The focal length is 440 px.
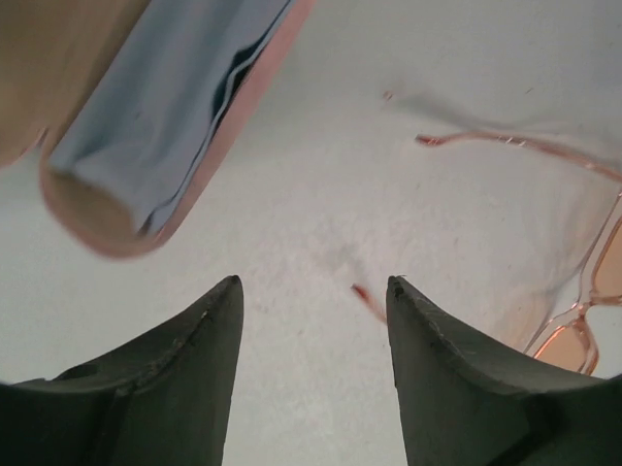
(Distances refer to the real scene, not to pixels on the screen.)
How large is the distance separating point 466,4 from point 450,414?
0.582 ft

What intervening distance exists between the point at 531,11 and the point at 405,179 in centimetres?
9.4

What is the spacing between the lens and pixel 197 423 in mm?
91

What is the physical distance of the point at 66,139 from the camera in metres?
0.160

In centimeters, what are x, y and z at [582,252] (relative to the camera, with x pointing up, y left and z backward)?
(-1.2, -16.4, -26.2)

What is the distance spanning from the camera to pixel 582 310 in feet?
0.916

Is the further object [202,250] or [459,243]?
[459,243]

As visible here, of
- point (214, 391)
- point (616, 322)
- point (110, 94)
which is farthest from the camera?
point (616, 322)

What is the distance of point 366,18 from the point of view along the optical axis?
180 mm

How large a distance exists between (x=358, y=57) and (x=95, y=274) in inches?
5.72

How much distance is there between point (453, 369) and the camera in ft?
0.247

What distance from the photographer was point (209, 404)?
101 millimetres

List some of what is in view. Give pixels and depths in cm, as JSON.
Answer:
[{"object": "light blue cloth", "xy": [158, 97], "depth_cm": 16.4}, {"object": "pink case", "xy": [101, 217], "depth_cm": 16.1}]

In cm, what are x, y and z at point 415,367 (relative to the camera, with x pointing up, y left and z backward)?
(-3.1, -2.4, -10.3)

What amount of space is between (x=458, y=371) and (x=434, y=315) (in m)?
0.034

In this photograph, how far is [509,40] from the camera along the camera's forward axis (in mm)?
200

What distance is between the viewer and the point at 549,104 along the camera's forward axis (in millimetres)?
218

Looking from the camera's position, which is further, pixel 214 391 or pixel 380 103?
pixel 380 103
